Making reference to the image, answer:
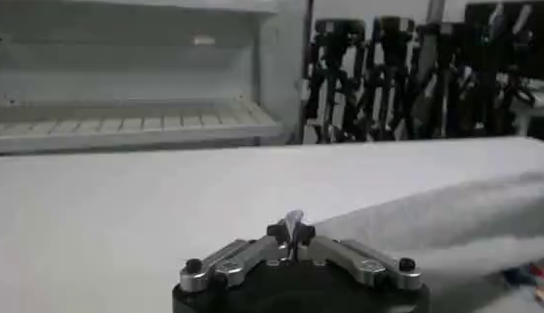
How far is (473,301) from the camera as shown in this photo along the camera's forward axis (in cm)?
28.5

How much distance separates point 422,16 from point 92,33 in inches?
64.42

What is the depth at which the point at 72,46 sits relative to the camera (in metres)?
1.090

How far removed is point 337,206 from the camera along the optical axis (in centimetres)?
43.5

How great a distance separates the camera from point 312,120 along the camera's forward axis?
1.303 m

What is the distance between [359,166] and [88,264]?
0.428 meters

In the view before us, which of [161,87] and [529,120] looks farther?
[529,120]

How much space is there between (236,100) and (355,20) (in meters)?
0.521

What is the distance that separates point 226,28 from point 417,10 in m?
1.137

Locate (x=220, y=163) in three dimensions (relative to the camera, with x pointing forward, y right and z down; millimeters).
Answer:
(554, -89, 12)

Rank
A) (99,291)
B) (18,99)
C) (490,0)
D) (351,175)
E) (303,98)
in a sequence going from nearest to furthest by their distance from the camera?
(99,291), (351,175), (303,98), (18,99), (490,0)

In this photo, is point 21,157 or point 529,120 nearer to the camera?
point 21,157

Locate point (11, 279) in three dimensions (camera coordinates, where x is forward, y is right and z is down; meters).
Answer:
(0.287, -0.233, 0.110)

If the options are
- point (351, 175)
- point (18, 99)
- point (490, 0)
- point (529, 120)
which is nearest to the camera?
point (351, 175)

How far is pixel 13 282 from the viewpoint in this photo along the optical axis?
0.283 metres

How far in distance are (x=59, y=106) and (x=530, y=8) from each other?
6.681ft

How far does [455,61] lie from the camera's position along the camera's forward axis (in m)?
1.344

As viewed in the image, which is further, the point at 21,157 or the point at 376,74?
the point at 376,74

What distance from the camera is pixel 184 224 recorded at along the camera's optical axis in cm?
37.9

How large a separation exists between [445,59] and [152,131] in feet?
3.888

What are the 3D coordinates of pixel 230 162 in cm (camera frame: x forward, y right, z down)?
(56.0, -7.3, 1.1)

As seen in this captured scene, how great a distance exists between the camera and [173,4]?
83.6 centimetres

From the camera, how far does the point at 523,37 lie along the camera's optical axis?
130.2cm
